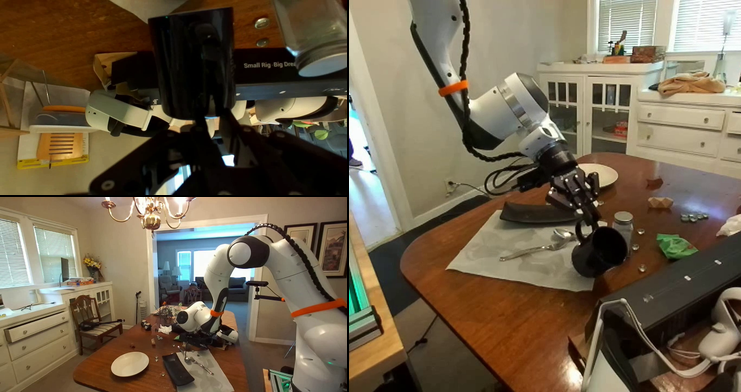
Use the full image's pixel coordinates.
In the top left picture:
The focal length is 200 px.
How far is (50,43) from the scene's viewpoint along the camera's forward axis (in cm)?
27.8

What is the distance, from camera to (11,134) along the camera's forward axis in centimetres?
141.1

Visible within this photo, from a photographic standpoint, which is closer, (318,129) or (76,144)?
(318,129)

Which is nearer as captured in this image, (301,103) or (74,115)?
(301,103)

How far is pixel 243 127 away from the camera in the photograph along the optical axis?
128mm

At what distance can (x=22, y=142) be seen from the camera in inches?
74.19

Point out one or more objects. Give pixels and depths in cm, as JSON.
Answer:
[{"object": "mug", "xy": [190, 64], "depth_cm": 14.8}]

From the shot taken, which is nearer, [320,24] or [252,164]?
[252,164]

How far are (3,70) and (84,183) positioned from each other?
1.353 metres

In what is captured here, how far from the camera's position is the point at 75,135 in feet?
7.001

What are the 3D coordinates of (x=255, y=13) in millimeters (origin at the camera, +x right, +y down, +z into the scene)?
(100, -107, 249)

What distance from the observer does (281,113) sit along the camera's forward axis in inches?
17.47

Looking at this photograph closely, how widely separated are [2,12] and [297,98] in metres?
0.492

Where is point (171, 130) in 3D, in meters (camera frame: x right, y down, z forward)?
(-0.002, 0.020, 0.123)

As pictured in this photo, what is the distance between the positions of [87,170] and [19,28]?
89.67 inches

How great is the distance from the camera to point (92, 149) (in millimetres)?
2273

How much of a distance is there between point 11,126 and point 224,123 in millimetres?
1670

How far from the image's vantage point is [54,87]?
6.830 ft
